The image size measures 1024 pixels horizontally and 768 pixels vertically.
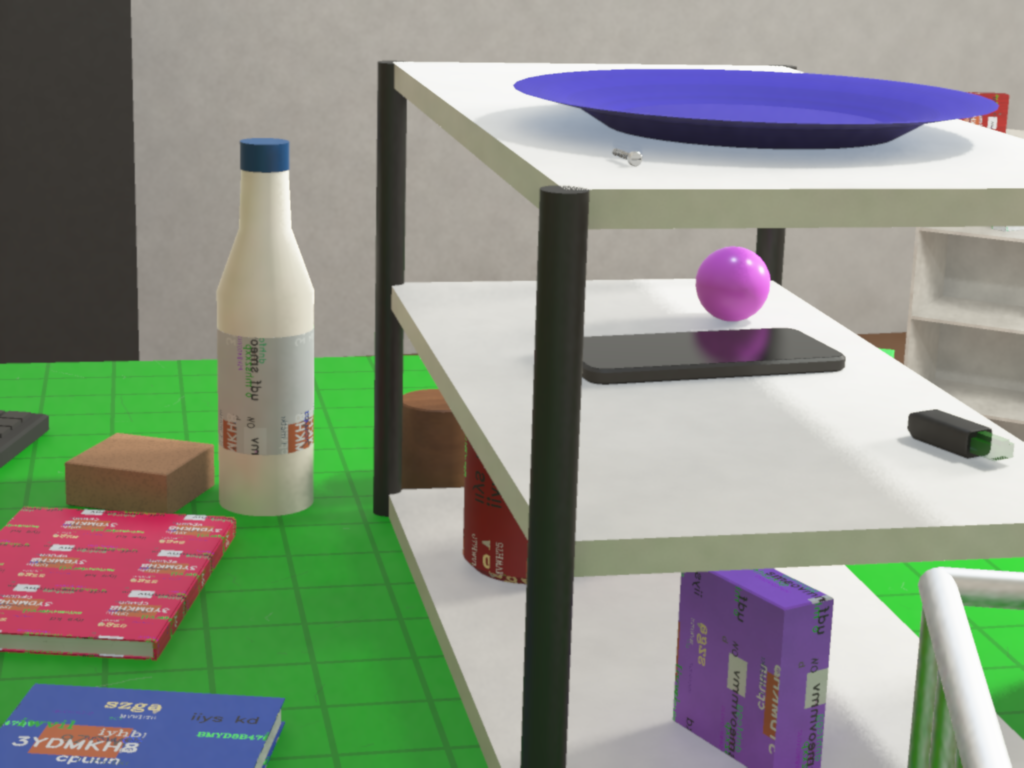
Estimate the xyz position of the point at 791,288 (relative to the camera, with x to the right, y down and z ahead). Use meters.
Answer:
(0.716, -0.245, 4.746)

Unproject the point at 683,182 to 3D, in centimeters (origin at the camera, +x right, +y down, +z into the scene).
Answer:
(6.4, -7.5, 68.7)

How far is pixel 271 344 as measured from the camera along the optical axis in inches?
44.59

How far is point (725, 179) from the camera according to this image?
0.697 meters

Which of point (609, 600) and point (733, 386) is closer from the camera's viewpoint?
point (733, 386)

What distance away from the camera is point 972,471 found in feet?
2.623

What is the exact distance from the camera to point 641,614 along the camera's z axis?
0.984m

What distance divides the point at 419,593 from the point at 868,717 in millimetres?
282

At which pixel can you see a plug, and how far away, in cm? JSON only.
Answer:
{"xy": [958, 435], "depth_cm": 81.7}

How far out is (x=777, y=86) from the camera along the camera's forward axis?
0.919 m

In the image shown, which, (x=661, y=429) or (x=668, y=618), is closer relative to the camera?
(x=661, y=429)

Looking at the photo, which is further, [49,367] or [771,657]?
[49,367]

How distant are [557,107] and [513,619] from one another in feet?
0.880

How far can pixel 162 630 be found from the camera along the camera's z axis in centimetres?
95.7

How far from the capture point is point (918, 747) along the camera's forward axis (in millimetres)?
601

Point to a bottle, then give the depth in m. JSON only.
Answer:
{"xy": [265, 348], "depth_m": 1.132}

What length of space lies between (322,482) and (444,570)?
0.699 feet

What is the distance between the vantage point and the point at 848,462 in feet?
2.647

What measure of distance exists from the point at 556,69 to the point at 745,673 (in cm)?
42.4
